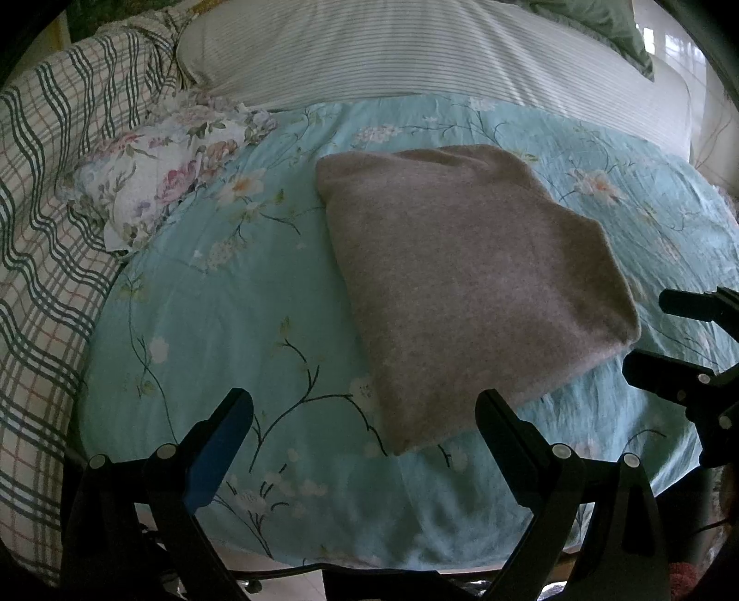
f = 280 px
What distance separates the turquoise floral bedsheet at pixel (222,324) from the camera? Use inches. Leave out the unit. 9.5
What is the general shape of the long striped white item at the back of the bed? It has a long, rounded shape resembling a bolster.
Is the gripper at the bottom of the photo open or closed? The gripper is open.
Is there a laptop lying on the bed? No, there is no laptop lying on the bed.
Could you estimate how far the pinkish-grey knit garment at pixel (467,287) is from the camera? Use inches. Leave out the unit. 7.4
